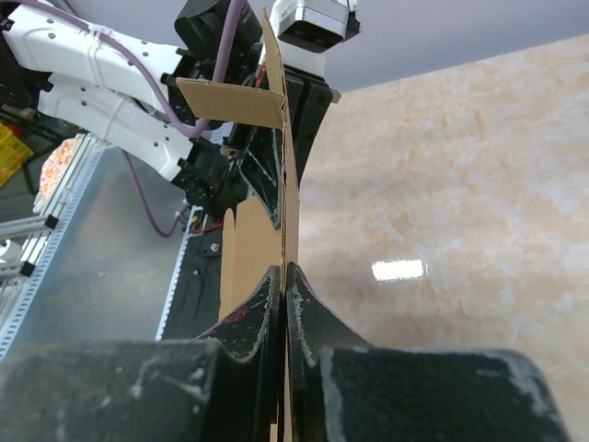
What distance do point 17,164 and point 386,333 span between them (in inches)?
126.55

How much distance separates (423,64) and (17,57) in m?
0.659

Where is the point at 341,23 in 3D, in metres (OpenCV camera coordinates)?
(0.035, -0.146, 0.260)

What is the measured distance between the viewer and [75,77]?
0.409 m

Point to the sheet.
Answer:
[291, 175]

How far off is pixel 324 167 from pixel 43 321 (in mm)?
605

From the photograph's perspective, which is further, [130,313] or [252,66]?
[130,313]

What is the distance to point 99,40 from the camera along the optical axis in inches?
15.39

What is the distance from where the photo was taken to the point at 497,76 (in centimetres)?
60.7

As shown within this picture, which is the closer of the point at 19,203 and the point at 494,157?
the point at 494,157

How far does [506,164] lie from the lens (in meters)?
0.518

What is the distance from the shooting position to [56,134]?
265.8 cm

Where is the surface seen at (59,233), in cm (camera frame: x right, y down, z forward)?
(-53.3, 2.1, 81.0)

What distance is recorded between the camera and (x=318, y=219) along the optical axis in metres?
0.587

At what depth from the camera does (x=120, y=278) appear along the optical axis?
26.39 inches

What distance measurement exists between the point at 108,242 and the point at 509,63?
82.6 cm

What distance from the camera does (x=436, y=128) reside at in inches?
23.52

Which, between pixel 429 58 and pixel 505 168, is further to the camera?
pixel 429 58
